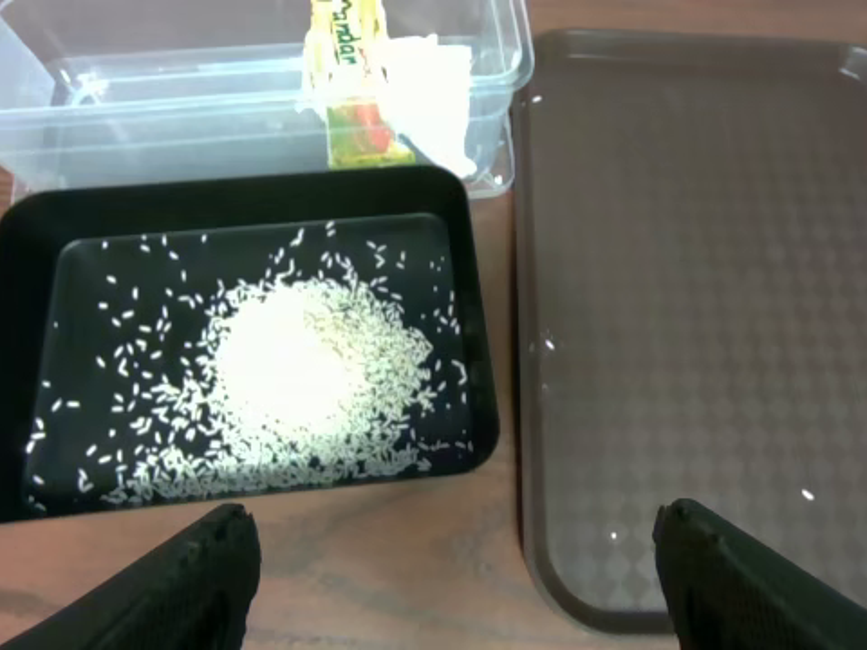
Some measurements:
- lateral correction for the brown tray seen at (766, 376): Right
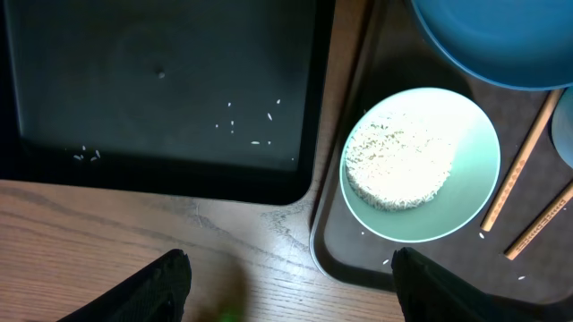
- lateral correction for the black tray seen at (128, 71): Left
